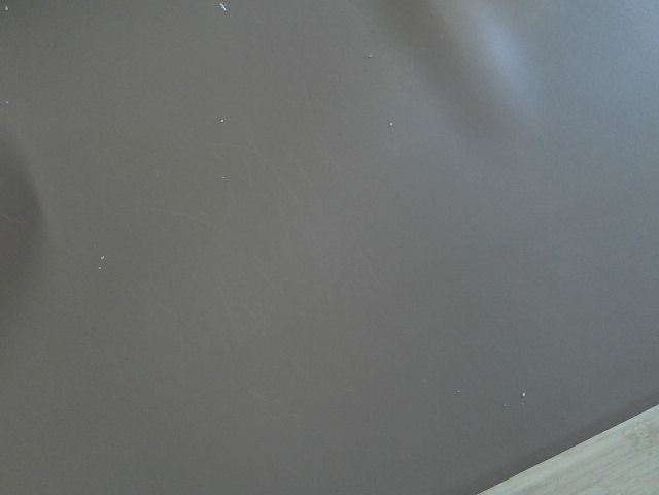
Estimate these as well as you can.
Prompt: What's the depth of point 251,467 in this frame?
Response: about 30.3 cm

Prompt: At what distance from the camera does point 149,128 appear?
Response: about 34.3 cm

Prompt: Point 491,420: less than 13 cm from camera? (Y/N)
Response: N

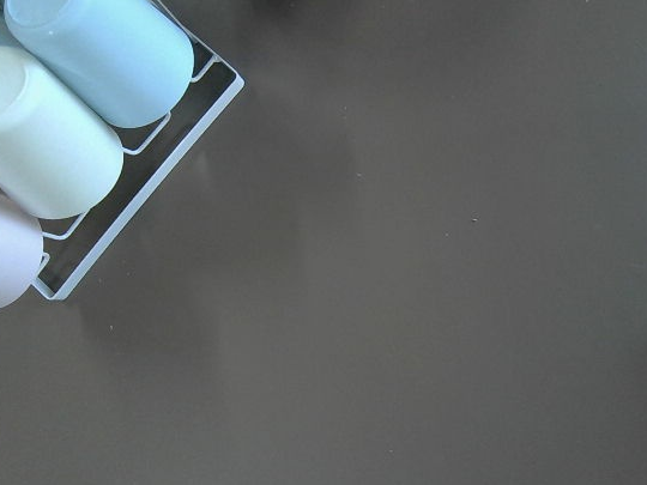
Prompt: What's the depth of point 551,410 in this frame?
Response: about 37.8 cm

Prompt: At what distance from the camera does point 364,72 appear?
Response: about 43.4 cm

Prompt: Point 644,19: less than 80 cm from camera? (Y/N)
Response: Y

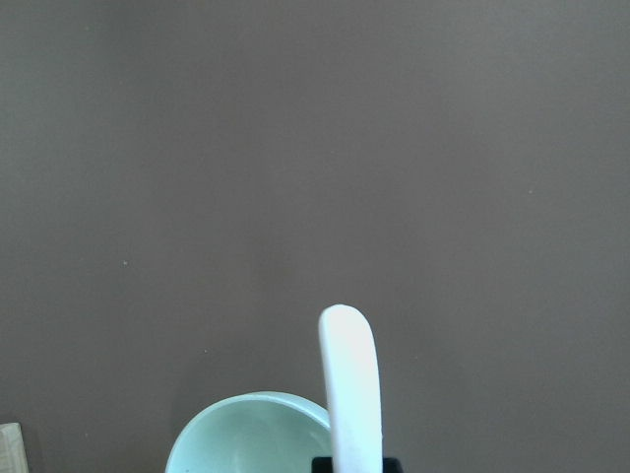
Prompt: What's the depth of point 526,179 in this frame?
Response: about 28.0 cm

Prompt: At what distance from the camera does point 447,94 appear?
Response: about 29.3 cm

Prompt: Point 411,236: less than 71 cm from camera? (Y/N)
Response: Y

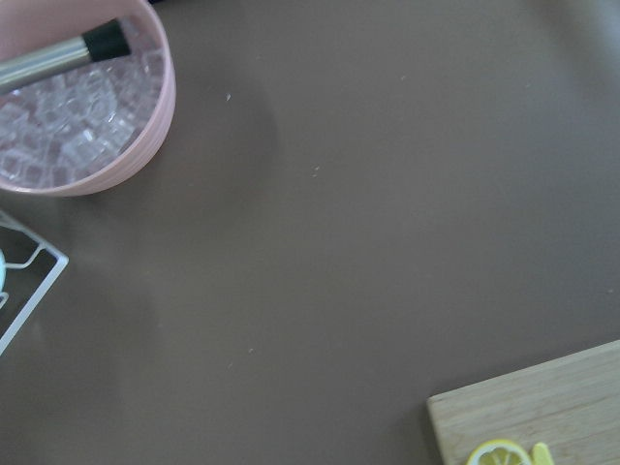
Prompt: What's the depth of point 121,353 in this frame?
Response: about 44.1 cm

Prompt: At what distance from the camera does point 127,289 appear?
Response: about 45.3 cm

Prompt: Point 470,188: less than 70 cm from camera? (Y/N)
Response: Y

